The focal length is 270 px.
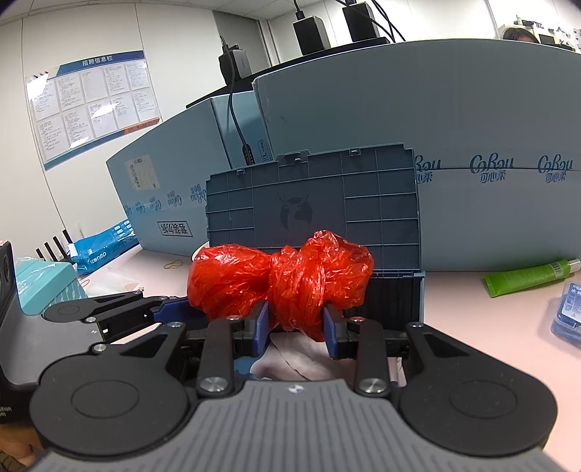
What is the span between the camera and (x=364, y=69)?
0.770 ft

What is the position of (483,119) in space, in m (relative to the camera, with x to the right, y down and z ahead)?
(0.195, -0.125, 0.206)

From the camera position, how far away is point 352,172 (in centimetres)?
21.1

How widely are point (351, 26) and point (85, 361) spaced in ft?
1.45

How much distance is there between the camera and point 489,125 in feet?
0.68

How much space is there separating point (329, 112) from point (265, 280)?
0.21 metres

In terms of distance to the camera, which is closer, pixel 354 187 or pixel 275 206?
pixel 354 187

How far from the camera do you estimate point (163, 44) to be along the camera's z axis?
1.94 meters

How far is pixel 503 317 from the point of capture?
22.0 centimetres

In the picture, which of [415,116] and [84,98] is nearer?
[415,116]

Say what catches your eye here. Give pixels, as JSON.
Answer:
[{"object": "green tube", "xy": [526, 278]}]

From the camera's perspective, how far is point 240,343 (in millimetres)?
94

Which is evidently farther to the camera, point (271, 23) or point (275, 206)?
point (271, 23)

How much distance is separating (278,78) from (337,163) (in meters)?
0.15

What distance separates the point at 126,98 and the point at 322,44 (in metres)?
2.25

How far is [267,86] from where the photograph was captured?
0.940ft

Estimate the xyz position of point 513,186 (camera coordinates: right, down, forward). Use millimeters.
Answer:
(242, -60, 220)

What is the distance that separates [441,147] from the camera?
243 mm
